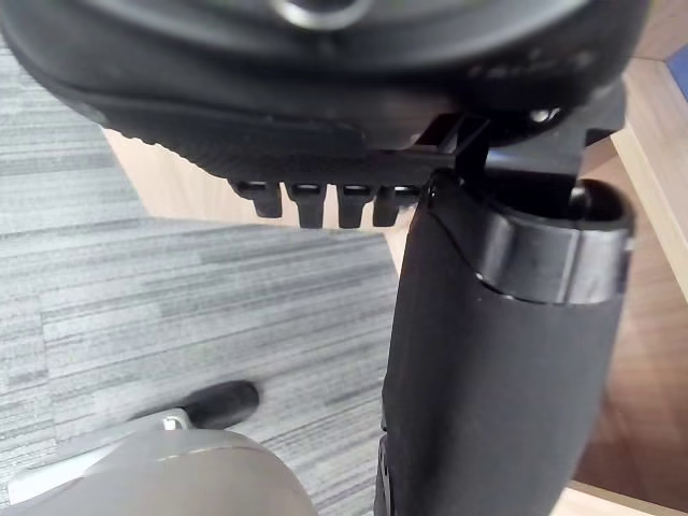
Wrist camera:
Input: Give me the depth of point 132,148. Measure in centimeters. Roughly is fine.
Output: Roughly 38 centimeters from the viewpoint.
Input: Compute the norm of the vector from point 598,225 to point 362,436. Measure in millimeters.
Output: Straight line: 631 millimeters.
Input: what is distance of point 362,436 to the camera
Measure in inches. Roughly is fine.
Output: Maybe 23 inches.
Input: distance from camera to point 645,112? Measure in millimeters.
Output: 285 millimeters from the camera.
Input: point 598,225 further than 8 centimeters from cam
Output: No.
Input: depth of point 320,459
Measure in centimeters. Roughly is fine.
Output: I'd say 56 centimeters.
